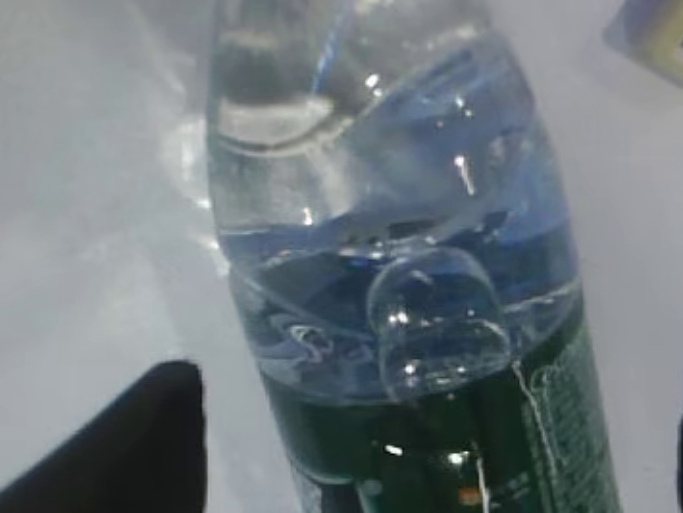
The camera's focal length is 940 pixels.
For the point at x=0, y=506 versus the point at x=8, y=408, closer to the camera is the point at x=0, y=506.
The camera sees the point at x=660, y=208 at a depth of 19.9 cm.
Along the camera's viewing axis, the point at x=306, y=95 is 13.7 cm out.
